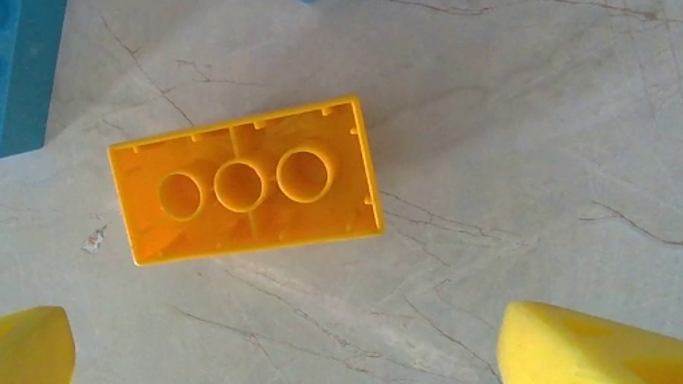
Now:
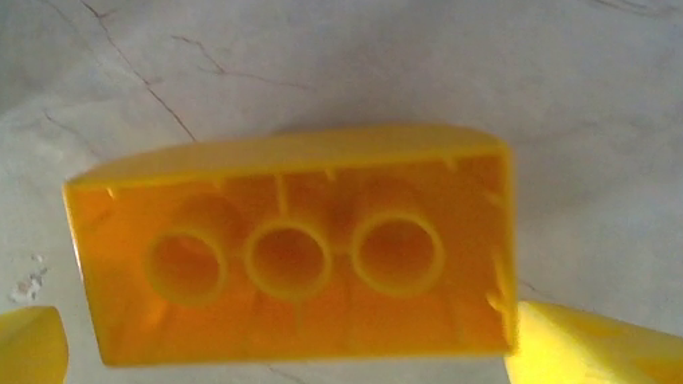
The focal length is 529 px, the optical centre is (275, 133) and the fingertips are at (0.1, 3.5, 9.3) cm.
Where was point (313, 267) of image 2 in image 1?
[257, 190]
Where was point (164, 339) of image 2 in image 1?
[172, 244]
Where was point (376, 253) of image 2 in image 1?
[292, 176]
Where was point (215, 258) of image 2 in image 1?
[197, 187]
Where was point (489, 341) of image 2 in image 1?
[366, 228]
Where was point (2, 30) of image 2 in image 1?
[74, 67]
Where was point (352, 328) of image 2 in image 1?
[285, 230]
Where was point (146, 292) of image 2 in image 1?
[161, 215]
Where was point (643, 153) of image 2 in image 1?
[486, 108]
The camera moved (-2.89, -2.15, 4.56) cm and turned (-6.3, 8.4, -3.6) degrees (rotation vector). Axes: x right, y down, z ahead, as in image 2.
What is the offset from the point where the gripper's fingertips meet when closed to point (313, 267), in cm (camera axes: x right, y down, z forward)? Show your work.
Same point in image 1: (257, 190)
Lens distortion: small
With the camera's turn undone = (257, 190) rotated by (6.3, -8.4, 3.6) degrees = (177, 128)
Disparity in y = 128 − 267 = -139 px
Pixels from centre = 128 − 133 = -5 px
Depth = (focal length × move down − pixels from centre × move ahead) / disparity = (529 × (-2.15) − (-5) × 4.56) / (-139) = (-1137.35 − (-22.8)) / (-139) = -1114.55 / (-139) = 8.0 cm
Right of the camera = (x − centre x) × depth / focal length = (313 − 275) × 8.0 / 529 = 0.6 cm
Down from the camera = (y − centre y) × depth / focal length = (267 − 133) × 8.0 / 529 = 2.0 cm
From the fingertips = (right, down, depth) − fingertips = (0.6, 2.0, 8.0) − (0.1, 3.5, 9.3) = (0.5, -1.5, -1.3) cm
Between the fingers? no
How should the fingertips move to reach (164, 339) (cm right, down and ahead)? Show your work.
Same point in image 1: (172, 244)
Lens distortion: small
With the camera's turn undone = (172, 244) rotated by (6.3, -8.4, 3.6) degrees = (86, 178)
Disparity in y = 178 − 339 = -161 px
Pixels from centre = 178 − 133 = 45 px
Depth = (focal length × move down − pixels from centre × move ahead) / disparity = (529 × (-2.15) − 45 × 4.56) / (-161) = (-1137.35 − 205.2) / (-161) = -1342.55 / (-161) = 8.3 cm
Right of the camera = (x − centre x) × depth / focal length = (164 − 275) × 8.3 / 529 = -1.7 cm
Down from the camera = (y − centre y) × depth / focal length = (339 − 133) × 8.3 / 529 = 3.2 cm
From the fingertips = (right, down, depth) − fingertips = (-1.7, 3.2, 8.3) − (0.1, 3.5, 9.3) = (-1.8, -0.3, -1.0) cm
Between the fingers? yes
